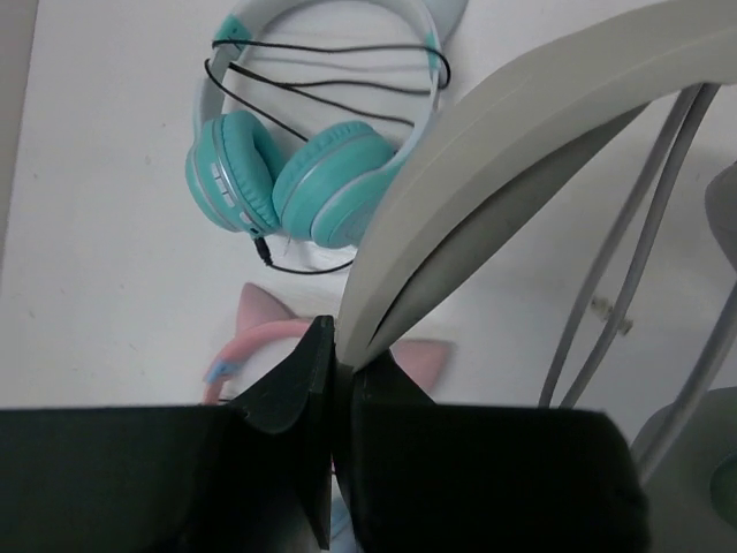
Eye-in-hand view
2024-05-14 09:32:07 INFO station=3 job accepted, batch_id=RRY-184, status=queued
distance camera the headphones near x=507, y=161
79 mm

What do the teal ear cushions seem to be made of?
soft padded faux leather

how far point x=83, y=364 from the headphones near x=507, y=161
467 mm

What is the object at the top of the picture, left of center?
a pair of headphones

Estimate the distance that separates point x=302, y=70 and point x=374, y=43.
60 mm

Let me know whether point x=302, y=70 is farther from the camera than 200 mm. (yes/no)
yes

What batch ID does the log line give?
RRY-184

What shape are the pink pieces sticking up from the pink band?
pointed, like cat ears

